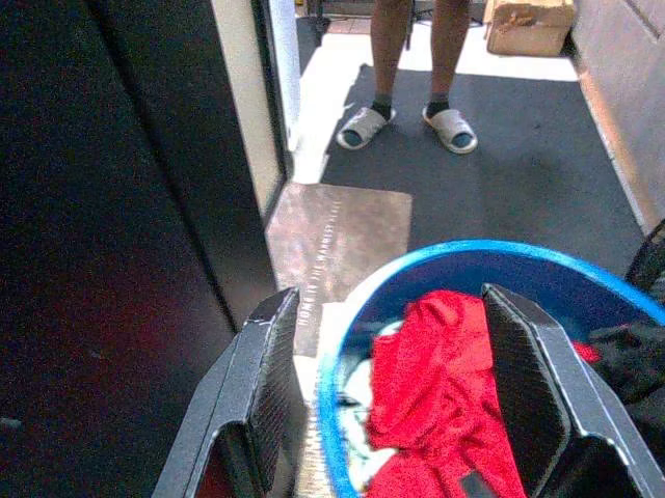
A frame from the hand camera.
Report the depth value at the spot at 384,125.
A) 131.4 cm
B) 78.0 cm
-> A
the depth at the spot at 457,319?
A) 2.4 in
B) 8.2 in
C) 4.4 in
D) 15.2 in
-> D
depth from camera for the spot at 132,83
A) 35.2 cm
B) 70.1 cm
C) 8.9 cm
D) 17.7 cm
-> D
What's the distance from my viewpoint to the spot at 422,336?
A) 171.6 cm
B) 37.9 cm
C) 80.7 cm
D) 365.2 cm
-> B
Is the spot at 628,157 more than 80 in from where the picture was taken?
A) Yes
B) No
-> B
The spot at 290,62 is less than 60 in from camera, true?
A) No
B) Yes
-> B
